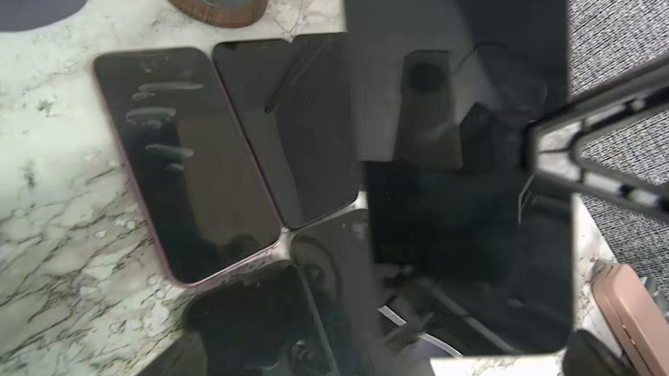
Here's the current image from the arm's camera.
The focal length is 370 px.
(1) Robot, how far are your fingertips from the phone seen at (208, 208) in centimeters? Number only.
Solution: 17.3
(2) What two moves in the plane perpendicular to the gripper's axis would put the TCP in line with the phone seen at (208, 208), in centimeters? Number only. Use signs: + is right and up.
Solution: -10.6, -4.9
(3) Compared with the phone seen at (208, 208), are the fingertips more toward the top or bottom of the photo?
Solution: bottom
